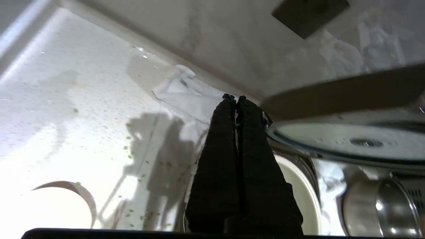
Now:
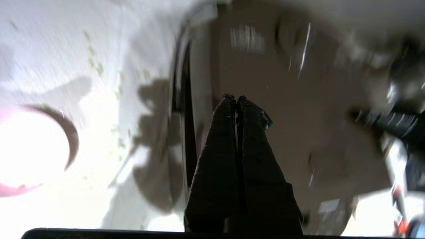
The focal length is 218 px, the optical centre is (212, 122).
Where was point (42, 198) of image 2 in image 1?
out of view
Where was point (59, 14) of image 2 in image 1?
[120, 111]
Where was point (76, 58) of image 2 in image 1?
[123, 148]
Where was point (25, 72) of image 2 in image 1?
[81, 156]
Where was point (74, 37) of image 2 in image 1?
[126, 130]
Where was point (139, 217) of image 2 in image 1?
out of view
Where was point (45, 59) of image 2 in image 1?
[99, 146]
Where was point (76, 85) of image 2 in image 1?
[116, 171]
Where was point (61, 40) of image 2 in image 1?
[116, 132]
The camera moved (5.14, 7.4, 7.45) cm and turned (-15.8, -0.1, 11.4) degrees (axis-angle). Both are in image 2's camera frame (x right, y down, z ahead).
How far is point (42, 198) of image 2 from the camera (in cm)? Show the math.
In image 1: out of view, so can't triangulate
Depth ~ 31.2 cm
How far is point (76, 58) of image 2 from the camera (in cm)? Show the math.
In image 1: (123, 148)
Lens distortion: small
With the camera's turn undone = (123, 148) rotated by (15.8, 0.1, -11.4) degrees = (125, 105)
Disparity in x = 125 - 76 = 49 px
Pixels from centre = 125 - 212 = -87 px
Depth = (focal length * move right - pixels from centre * move ahead) / disparity = (218 * 5.14 - (-87) * 7.45) / 49 = (1120.52 - (-648.15)) / 49 = 1768.67 / 49 = 36.1 cm
